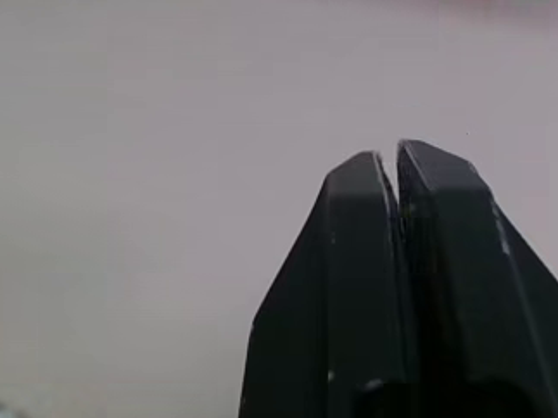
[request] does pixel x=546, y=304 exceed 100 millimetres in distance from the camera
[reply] no
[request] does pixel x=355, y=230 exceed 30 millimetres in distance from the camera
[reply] yes
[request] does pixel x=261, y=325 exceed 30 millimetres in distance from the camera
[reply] yes
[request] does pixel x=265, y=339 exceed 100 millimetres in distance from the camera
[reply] no
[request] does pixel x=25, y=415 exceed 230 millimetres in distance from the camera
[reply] no
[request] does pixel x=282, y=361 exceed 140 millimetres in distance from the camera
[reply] no
